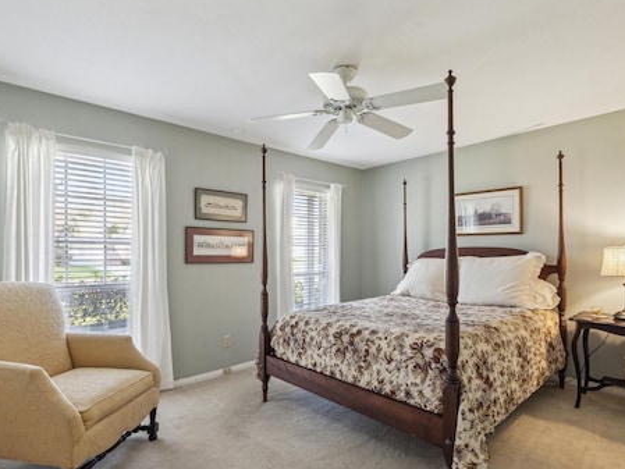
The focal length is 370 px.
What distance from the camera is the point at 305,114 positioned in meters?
2.53

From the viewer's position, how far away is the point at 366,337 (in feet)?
7.95

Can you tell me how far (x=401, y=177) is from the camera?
16.7ft

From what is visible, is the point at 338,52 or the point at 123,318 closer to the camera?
the point at 338,52

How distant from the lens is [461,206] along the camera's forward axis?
14.5 feet

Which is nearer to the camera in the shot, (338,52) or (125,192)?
(338,52)

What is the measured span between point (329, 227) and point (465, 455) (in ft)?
11.4

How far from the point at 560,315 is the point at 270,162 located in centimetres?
332

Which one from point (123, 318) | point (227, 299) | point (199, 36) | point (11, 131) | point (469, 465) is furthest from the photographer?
point (227, 299)

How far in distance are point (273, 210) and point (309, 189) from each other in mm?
709

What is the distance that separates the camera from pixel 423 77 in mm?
2697

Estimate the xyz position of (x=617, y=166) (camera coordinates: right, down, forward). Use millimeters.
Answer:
(2684, -591, 3363)

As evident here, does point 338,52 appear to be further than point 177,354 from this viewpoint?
No

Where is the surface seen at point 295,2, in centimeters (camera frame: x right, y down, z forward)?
(-9, -116, 193)

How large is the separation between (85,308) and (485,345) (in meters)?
3.05

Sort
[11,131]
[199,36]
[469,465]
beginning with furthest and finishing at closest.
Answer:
[11,131] → [199,36] → [469,465]

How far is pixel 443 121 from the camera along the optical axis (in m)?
3.57

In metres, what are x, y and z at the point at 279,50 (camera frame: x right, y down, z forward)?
(-0.21, -1.13, 2.36)

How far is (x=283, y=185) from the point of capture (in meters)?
4.42

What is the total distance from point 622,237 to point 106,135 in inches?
180

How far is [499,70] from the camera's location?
261 centimetres

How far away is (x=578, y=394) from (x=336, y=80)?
3.02 m

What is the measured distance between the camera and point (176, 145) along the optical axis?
11.9 feet
